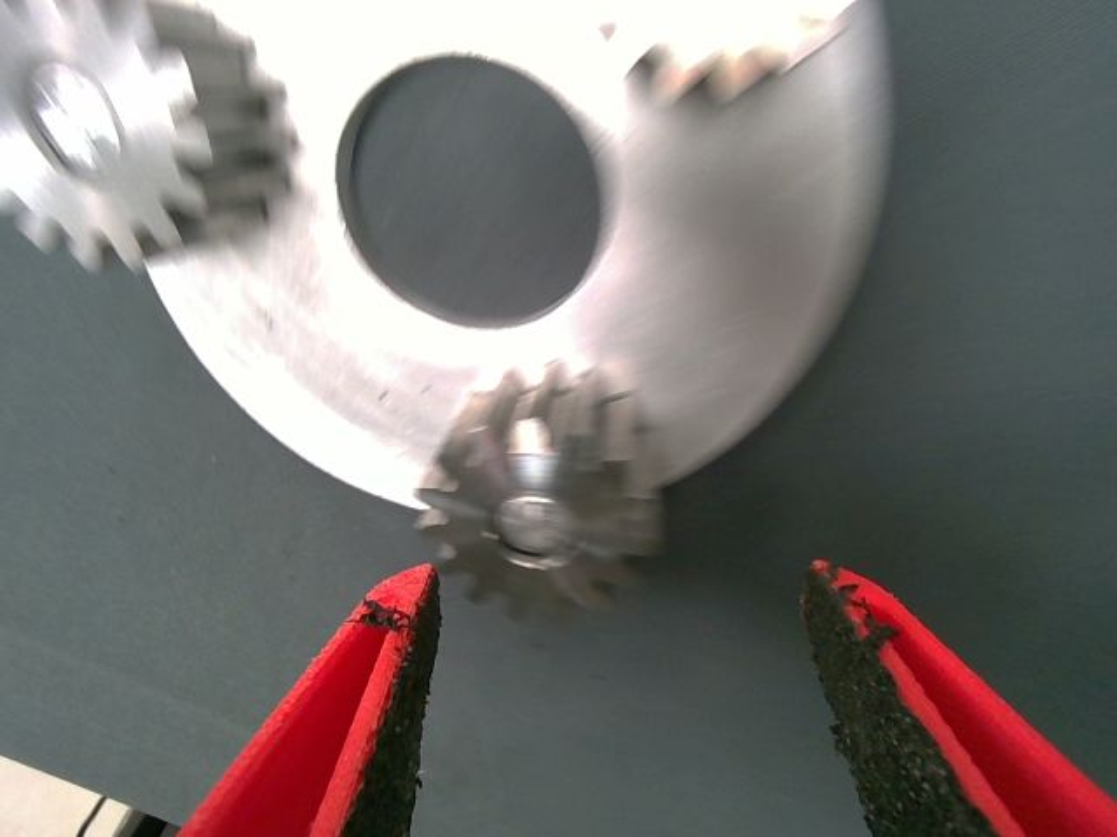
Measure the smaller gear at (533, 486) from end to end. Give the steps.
Actual size ~ 4.0 cm
Opposite edges: (424, 486), (653, 486)
Size in pixels = 653 - 424 = 229 px
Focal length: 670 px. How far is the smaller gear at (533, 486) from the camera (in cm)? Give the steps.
Distance = focal length * actual size / size in pixels = 670 * 4.0 / 229 = 11.7 cm
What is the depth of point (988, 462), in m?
0.139
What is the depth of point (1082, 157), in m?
0.113
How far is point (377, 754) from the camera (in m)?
0.065
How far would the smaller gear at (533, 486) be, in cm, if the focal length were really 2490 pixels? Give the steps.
Distance = focal length * actual size / size in pixels = 2490 * 4.0 / 229 = 43.5 cm
